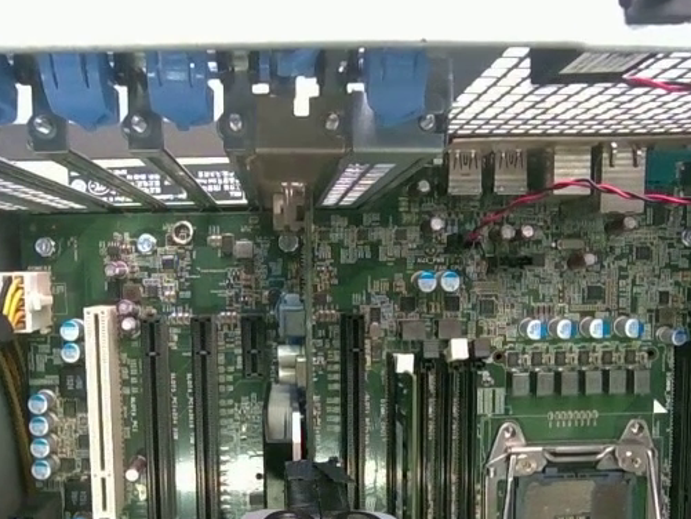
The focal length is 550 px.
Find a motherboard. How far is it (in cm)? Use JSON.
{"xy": [477, 370], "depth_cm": 22.6}
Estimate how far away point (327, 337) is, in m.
0.226
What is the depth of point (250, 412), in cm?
22.8
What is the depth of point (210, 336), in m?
0.226
